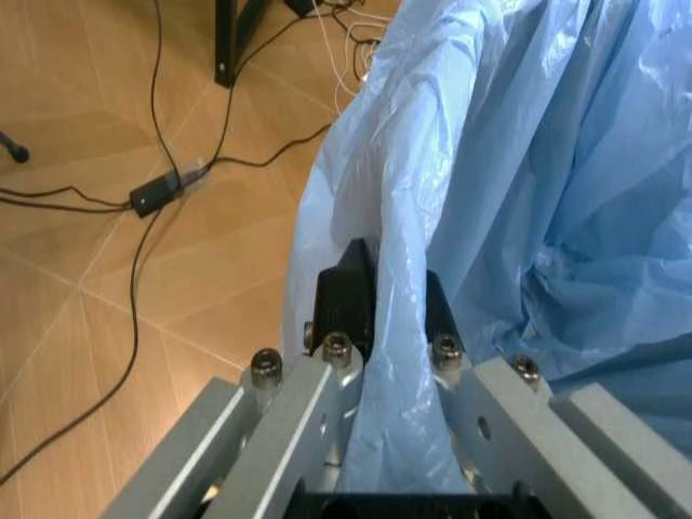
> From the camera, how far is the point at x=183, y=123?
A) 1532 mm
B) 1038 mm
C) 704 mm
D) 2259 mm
B) 1038 mm
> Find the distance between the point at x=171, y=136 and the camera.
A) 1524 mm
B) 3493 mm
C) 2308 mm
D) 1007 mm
D) 1007 mm
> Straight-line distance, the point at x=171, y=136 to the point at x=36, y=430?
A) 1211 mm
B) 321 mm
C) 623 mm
C) 623 mm
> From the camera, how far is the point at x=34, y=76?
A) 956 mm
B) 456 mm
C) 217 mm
A) 956 mm
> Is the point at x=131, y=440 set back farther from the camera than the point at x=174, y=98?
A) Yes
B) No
B) No
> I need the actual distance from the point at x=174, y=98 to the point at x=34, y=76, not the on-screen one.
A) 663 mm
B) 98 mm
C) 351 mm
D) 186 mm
C) 351 mm
